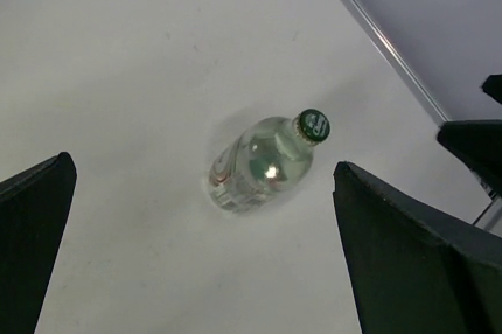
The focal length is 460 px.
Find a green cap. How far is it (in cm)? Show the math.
Position in the image: (313, 124)
Endpoints: (301, 113), (326, 138)
Size in the image = √((326 − 301)² + (138 − 113)²) = 35 px
Physical size ≈ 2.7 cm
Distance from the camera = focal length × physical size ÷ size in the image = 460 × 2.7 ÷ 35 = 35.5 cm
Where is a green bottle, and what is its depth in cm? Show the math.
Position in the image: (270, 158)
Endpoints: (245, 131), (294, 186)
Size in the image = √((294 − 245)² + (186 − 131)²) = 74 px
Physical size ≈ 6.2 cm
Distance from the camera = focal length × physical size ÷ size in the image = 460 × 6.2 ÷ 74 = 38.5 cm
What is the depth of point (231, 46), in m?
0.57
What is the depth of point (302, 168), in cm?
37.7
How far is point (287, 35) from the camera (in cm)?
61.2
